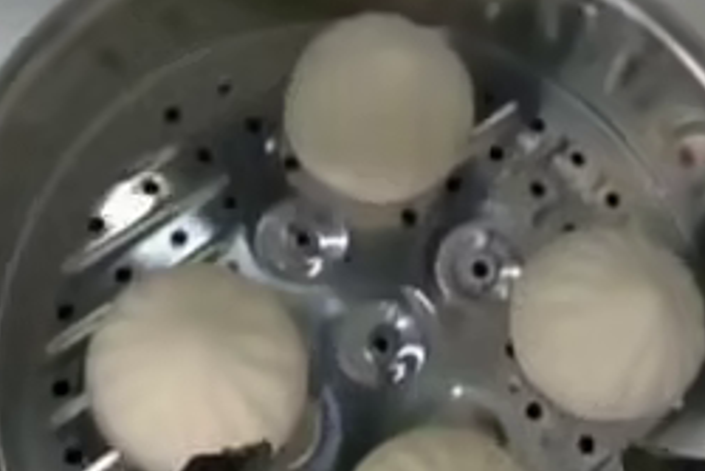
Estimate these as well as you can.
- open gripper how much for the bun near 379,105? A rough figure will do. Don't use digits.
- seven centimetres
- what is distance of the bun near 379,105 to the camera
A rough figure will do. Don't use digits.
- thirty-four centimetres
